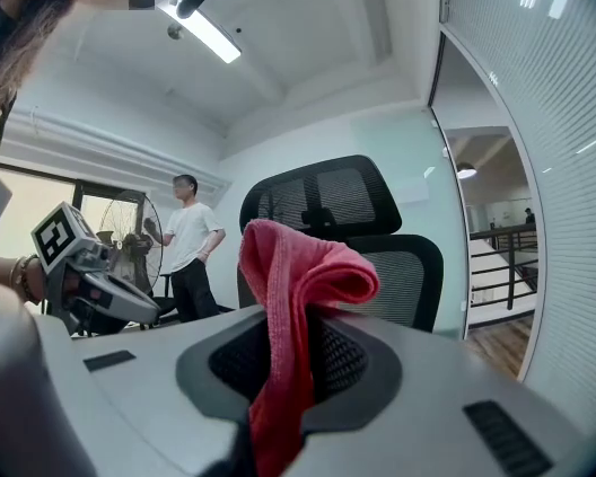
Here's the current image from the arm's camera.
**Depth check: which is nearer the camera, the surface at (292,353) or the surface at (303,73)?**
the surface at (292,353)

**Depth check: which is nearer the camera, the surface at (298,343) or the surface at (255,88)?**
the surface at (298,343)

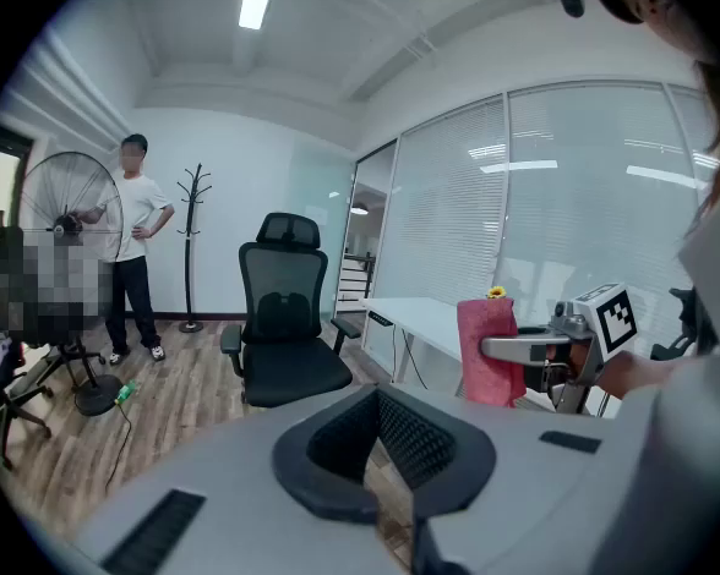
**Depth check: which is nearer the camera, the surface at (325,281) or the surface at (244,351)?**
the surface at (244,351)

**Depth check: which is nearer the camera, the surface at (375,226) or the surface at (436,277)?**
the surface at (436,277)

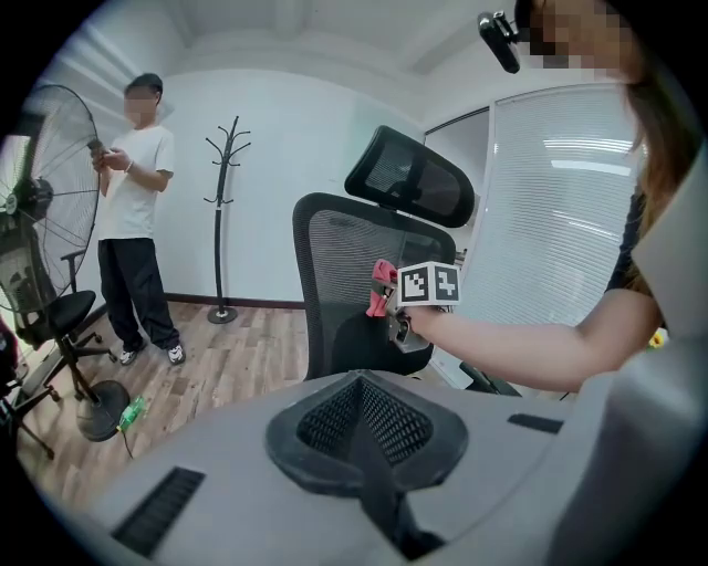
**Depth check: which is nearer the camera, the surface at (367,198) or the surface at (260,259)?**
the surface at (367,198)

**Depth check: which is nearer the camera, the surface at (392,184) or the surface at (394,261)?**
the surface at (392,184)

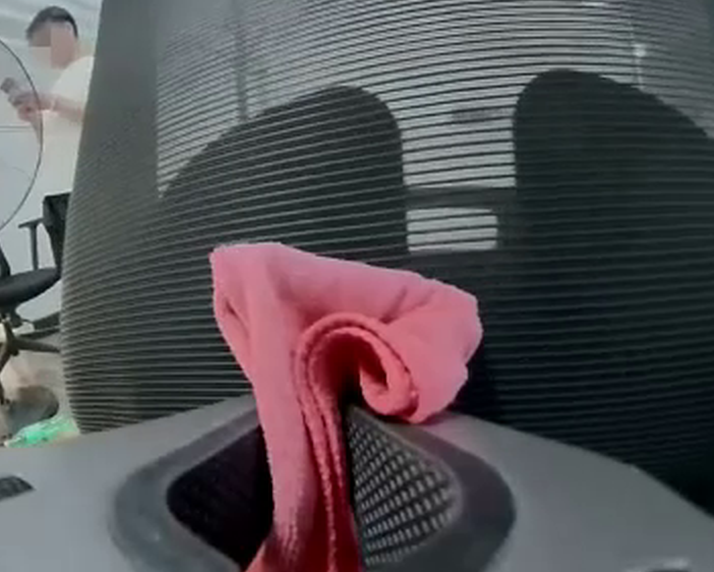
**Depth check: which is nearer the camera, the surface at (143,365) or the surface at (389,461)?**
the surface at (389,461)

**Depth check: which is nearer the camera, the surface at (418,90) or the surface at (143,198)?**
the surface at (418,90)

